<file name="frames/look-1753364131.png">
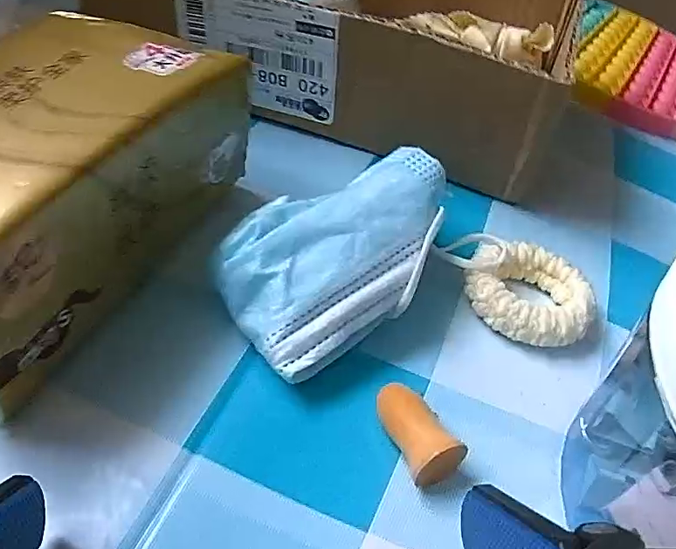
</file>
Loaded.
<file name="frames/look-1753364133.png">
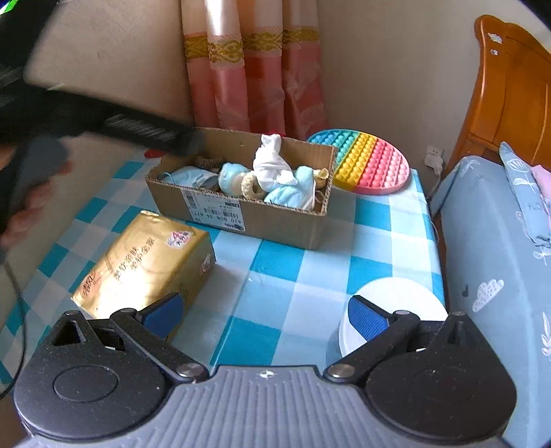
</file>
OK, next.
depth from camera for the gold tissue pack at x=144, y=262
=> Maybe 21.8cm.
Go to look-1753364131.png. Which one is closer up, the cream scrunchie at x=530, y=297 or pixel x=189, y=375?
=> Should be pixel x=189, y=375.
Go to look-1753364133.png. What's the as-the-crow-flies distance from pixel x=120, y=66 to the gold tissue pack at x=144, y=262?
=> ~39.8cm
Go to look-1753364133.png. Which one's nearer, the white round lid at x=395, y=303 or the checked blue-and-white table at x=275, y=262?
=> Looks like the white round lid.
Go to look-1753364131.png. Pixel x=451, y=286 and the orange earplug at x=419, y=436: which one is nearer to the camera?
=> Pretty sure it's the orange earplug at x=419, y=436.
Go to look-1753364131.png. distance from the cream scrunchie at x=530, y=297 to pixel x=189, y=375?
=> Somewhere around 12.3cm.
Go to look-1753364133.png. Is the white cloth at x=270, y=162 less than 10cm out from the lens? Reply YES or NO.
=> NO.
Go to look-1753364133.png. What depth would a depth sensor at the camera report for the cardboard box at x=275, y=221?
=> The depth is 27.7cm.
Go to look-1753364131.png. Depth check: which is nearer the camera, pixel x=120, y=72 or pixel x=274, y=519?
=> pixel x=274, y=519
